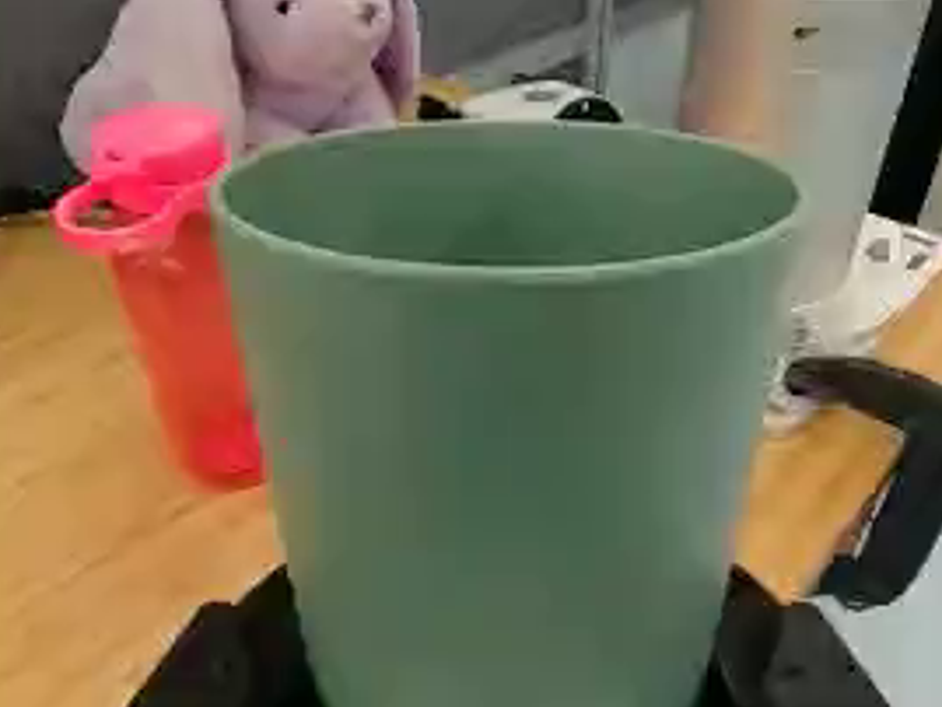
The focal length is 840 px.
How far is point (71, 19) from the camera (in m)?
0.621
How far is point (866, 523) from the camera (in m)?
0.457
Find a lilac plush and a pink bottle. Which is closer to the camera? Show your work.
Lilac plush: at (267, 15), depth ≈ 49.2 cm
Pink bottle: at (138, 215), depth ≈ 31.2 cm
Comparison: 31.2 < 49.2
Answer: pink bottle
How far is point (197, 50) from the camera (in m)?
0.482
